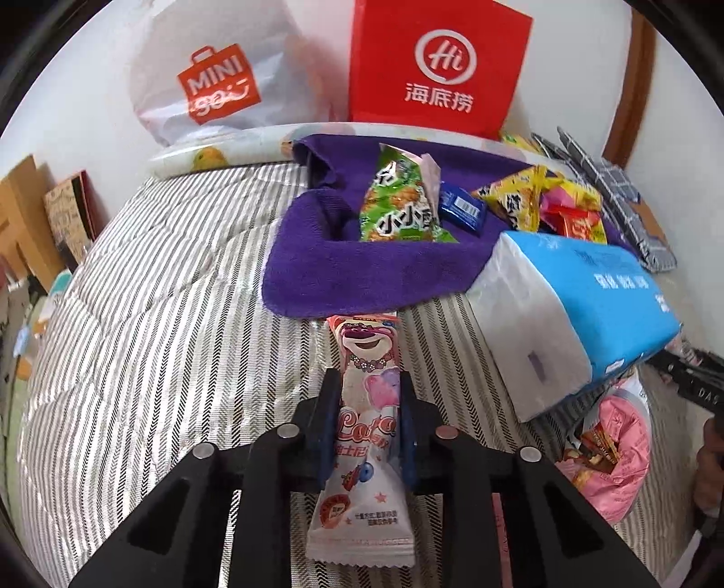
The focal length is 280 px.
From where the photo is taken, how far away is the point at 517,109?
38.3 cm

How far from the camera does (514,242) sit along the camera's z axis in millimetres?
123

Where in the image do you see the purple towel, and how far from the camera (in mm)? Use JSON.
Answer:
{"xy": [317, 275], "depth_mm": 135}

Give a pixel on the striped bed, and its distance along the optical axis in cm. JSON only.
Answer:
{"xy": [150, 317], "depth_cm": 13.7}

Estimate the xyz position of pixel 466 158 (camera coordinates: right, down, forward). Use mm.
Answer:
(123, -184, 291)

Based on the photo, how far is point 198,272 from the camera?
0.542 feet

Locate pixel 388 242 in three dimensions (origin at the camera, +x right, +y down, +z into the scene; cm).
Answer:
(1.1, -3.2, 13.6)

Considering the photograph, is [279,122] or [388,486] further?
[279,122]

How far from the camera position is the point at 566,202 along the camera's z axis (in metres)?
0.211

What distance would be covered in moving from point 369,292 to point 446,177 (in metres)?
0.215

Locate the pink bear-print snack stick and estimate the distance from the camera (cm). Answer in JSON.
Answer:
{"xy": [364, 434], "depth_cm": 9.3}

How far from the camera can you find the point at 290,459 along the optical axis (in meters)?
0.069

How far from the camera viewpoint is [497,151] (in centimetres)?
29.9

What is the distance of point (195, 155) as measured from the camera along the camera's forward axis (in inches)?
9.40

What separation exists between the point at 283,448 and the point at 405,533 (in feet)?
0.161

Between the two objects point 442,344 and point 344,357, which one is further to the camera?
point 442,344

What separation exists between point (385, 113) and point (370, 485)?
1.285 feet

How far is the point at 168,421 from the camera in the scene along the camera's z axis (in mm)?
101

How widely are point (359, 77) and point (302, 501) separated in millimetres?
406

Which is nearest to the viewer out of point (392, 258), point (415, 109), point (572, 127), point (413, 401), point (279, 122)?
point (413, 401)
